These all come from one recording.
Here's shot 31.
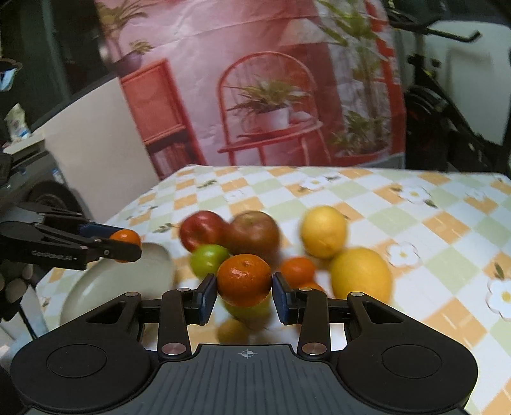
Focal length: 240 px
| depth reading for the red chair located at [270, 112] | 35 inches. |
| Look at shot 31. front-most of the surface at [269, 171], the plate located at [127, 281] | The plate located at [127, 281]. |
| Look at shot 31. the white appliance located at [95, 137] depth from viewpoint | 42 inches. |
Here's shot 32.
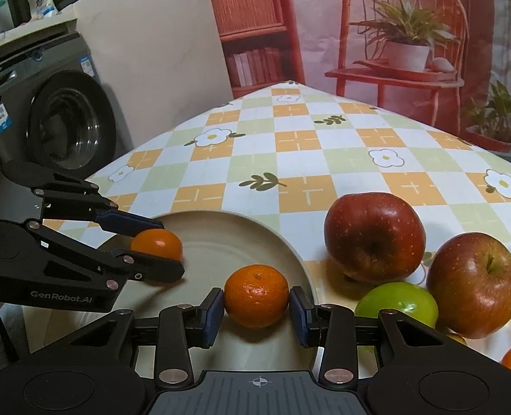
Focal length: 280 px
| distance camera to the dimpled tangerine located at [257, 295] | 5 inches. |
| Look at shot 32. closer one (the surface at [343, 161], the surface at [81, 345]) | The surface at [81, 345]. |
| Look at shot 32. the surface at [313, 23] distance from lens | 25 inches. |
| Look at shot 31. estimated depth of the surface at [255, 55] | 30 inches. |
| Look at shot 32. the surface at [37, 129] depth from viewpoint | 27 inches. |
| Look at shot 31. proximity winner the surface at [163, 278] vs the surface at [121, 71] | The surface at [163, 278]. |
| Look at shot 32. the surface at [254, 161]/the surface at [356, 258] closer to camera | The surface at [356, 258]. |
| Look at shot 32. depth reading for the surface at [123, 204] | 12 inches. |
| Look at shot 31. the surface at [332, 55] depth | 30 inches. |
